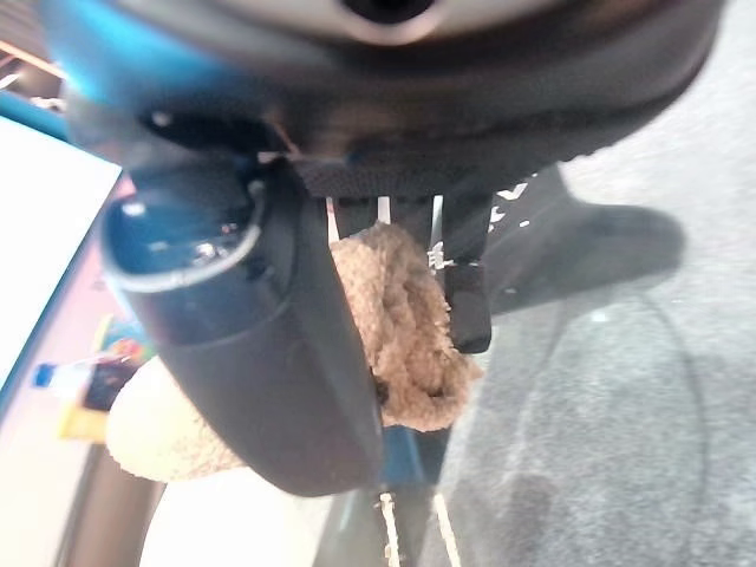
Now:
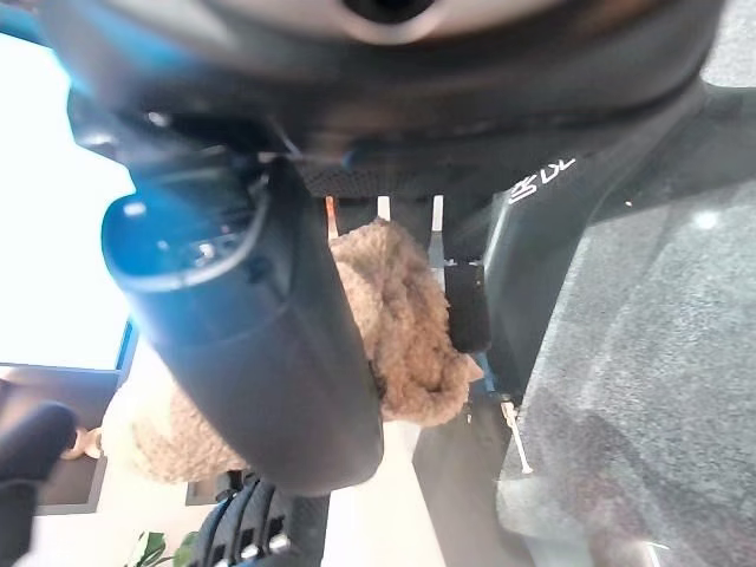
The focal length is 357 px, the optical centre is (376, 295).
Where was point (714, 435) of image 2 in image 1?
[625, 529]
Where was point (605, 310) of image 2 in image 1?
[516, 396]
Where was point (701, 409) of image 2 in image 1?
[610, 500]
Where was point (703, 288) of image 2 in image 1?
[597, 377]
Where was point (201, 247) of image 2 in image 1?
moved
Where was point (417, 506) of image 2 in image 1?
out of view
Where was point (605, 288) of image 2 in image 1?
[515, 375]
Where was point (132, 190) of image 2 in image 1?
on the gripper
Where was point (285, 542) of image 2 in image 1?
out of view
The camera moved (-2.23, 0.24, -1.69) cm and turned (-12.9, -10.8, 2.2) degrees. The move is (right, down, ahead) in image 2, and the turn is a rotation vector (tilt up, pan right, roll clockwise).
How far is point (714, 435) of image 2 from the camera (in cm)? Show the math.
Same point in image 1: (625, 529)
Lens distortion: small
Without the rotation = (625, 529) rotated by (12.9, 10.8, -2.2) degrees = (710, 443)
Shift in y = 443 - 435 = 8 px, too small to triangulate
Depth ≈ 41.8 cm
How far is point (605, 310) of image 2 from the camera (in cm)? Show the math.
Same point in image 1: (516, 396)
Lens distortion: small
Without the rotation = (516, 396) rotated by (12.9, 10.8, -2.2) degrees = (596, 311)
Shift in x = 596 - 605 = -9 px, too small to triangulate
Depth ≈ 56.7 cm
